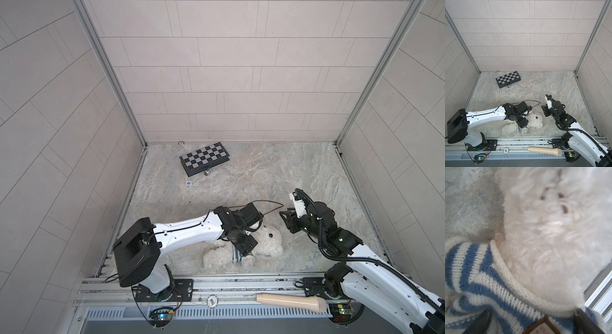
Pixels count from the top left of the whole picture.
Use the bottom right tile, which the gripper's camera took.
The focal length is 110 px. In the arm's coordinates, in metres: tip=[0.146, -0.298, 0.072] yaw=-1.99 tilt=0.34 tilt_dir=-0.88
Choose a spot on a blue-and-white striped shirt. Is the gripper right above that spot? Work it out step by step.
Blue-and-white striped shirt: at (484, 278)
Going straight down, the gripper lands at: (523, 279)
Offset right in the picture ≈ -0.035 m
Offset up in the picture ≈ 0.032 m
Picture right, in the arm's axes = (cos(yaw), sin(yaw)) = (cos(-1.99), sin(-1.99)) = (-0.407, -0.913)
Picture up, in the arm's axes = (-sin(yaw), cos(yaw)) = (0.913, -0.407)
Move = offset right × picture right + offset up × picture up = -0.035 × (-0.407, -0.913) + 0.032 × (0.913, -0.407) = (0.043, 0.019) m
New position = tip + move = (0.146, -0.298) + (0.043, 0.019) = (0.189, -0.279) m
Distance to move = √(0.043² + 0.019²) = 0.047 m
Lined up (within 0.02 m)? 0.047 ≥ 0.02, so no
